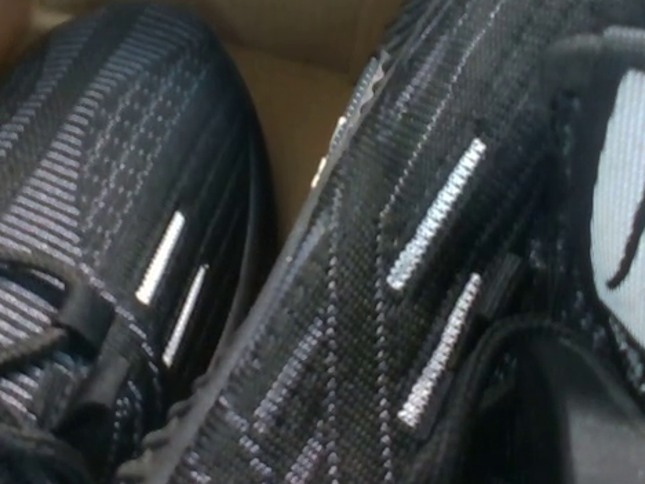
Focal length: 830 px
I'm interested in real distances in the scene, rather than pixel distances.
How long would a straight line from pixel column 211, row 153 to pixel column 76, row 174 be?
0.034 m.

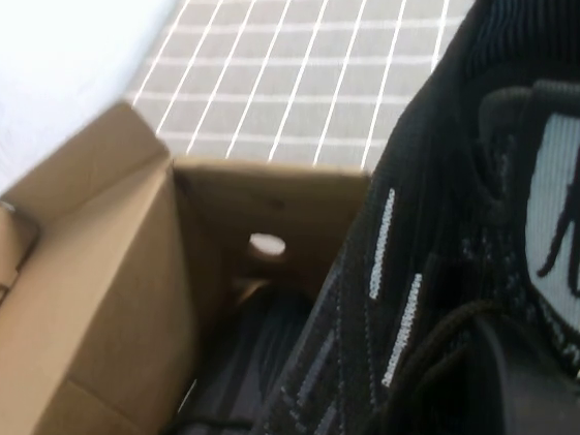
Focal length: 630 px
How long would a straight line from pixel column 397, row 73 to the box wall @ column 99, row 280 be?
0.325 m.

